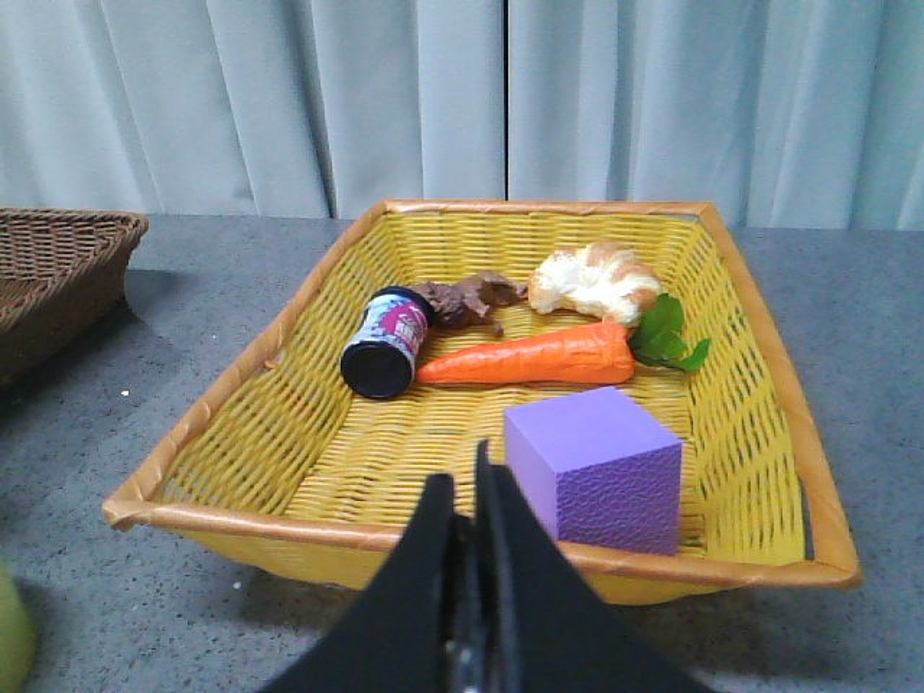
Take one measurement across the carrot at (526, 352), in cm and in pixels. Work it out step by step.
Physical size ≈ 11.4 cm
Edges: (454, 352), (630, 352)
Size in the image = 630 − 454 = 176 px
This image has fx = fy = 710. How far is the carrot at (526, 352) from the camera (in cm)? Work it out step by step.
Distance = focal length × physical size ÷ size in the image = 710 × 11.4 ÷ 176 = 46.0 cm
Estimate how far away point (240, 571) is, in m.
0.356
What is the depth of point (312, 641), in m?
0.319
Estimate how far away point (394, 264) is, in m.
0.587
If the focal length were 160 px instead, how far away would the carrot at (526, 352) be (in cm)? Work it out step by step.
Distance = focal length × physical size ÷ size in the image = 160 × 11.4 ÷ 176 = 10.4 cm
